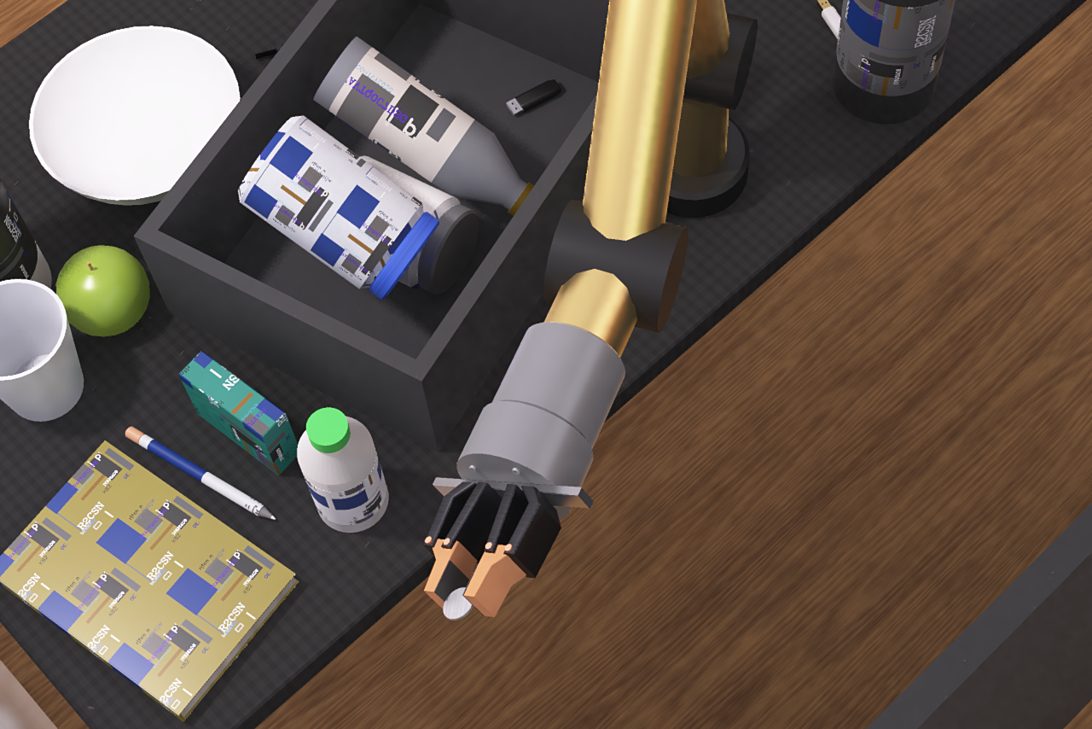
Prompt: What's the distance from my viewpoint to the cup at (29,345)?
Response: I'd say 1.49 metres.

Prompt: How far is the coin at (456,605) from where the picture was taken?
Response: Looks like 1.09 metres.

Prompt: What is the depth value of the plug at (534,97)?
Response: I'd estimate 1.58 metres.

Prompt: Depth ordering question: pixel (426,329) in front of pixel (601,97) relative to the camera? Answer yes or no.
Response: No.

